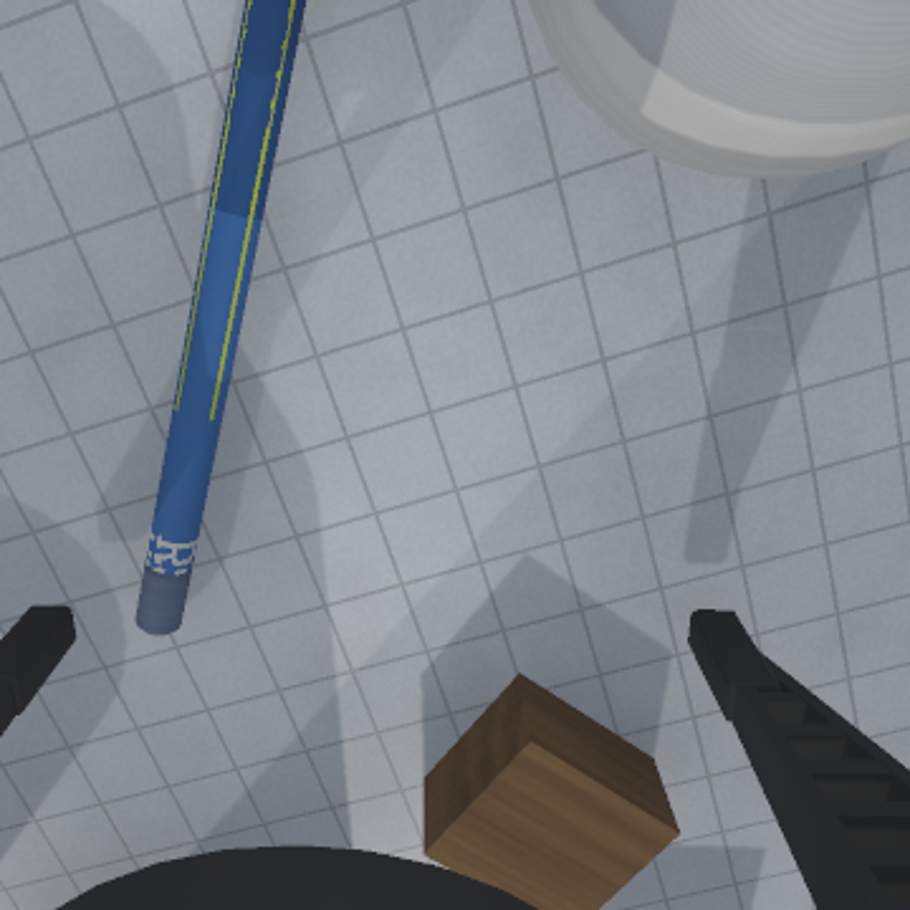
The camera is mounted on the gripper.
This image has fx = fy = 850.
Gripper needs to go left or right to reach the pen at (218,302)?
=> Left!
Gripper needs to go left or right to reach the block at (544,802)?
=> Right!
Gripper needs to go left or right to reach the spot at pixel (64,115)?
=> Left!
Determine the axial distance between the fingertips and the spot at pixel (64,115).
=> Roughly 0.007 m ahead of the tips.
